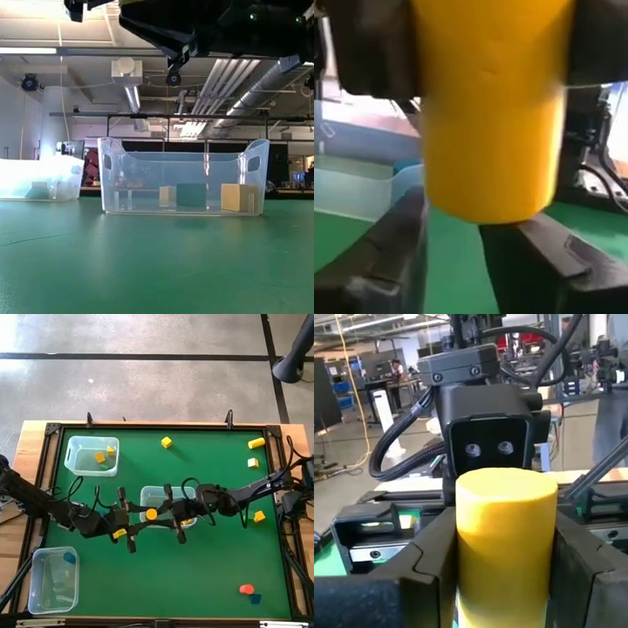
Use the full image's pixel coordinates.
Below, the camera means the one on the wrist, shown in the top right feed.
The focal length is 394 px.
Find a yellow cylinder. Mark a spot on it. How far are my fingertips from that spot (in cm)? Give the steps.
Where the fingertips would meet: at (460, 203), depth ≈ 10.9 cm
Yellow cylinder: at (492, 74), depth ≈ 6.7 cm
Forward = object depth - fingertip depth = 6.7 - 10.9 = -4.2 cm
Right of the fingertips ≈ 0.1 cm
Down from the fingertips ≈ -2.9 cm
Distance = √(forward² + right² + down²) = √((-4.2)² + 0.1² + (-2.9)²) = 5.1 cm
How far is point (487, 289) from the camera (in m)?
0.35
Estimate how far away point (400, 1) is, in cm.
6.9
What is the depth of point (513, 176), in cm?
7.6
